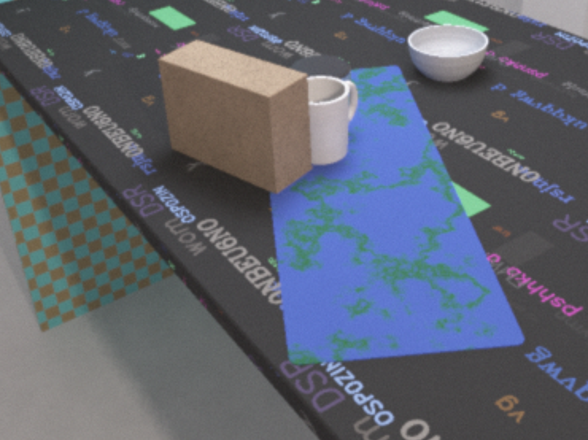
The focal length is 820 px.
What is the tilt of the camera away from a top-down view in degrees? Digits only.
54
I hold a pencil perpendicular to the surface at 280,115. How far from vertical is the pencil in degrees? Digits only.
90
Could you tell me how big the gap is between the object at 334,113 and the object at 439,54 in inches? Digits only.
5.8
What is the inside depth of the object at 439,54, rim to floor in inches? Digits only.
1.7
